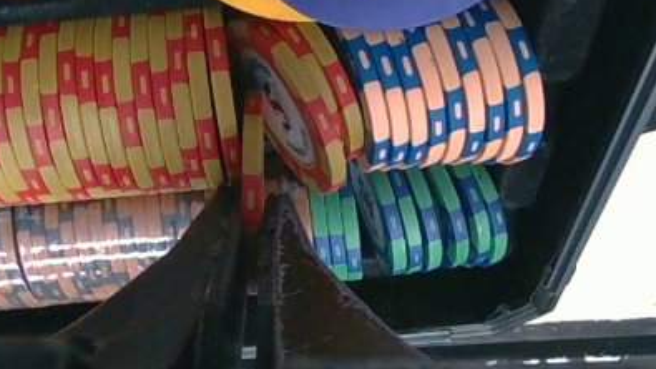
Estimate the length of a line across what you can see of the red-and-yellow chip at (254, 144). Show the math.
Real span ≈ 2.5 cm
Endpoints: (254, 92), (254, 226)
Span in pixels = 226 - 92 = 134 px
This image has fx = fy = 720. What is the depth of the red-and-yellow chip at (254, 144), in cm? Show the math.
Distance from the camera = focal length × real span / span in pixels = 720 × 2.5 / 134 = 13.4 cm
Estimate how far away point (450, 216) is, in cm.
16.1
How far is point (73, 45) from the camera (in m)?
0.130
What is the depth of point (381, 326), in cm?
7.7
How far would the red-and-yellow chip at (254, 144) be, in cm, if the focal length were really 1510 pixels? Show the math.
Distance from the camera = focal length × real span / span in pixels = 1510 × 2.5 / 134 = 28.2 cm
